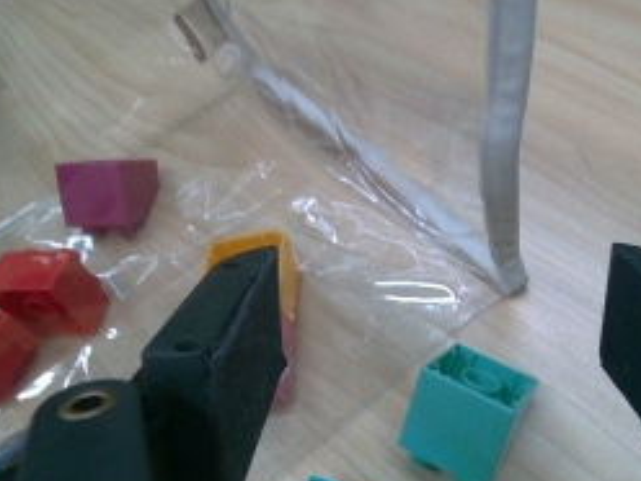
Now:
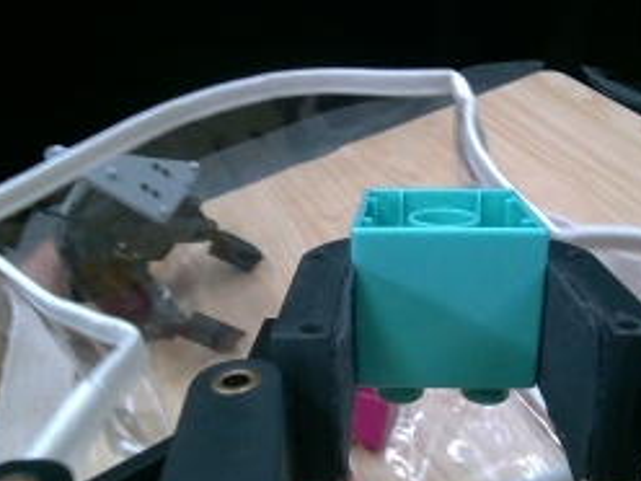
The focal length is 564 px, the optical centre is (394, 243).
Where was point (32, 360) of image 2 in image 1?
out of view
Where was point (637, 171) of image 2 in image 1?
out of view
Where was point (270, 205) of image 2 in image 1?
[3, 21]
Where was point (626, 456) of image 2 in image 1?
on the gripper
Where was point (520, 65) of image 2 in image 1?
out of view
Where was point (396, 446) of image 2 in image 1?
[159, 224]
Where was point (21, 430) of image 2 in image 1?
out of view
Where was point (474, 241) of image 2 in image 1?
moved
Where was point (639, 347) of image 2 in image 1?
on the gripper
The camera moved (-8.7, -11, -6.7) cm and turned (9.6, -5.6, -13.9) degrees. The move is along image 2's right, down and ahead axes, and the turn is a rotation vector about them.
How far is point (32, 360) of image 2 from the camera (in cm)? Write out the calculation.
Same point in image 1: out of view, so can't triangulate
Depth by eye ~ 20.6 cm
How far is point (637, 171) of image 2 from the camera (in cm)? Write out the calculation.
Same point in image 1: out of view, so can't triangulate
Depth by eye ~ 51.3 cm
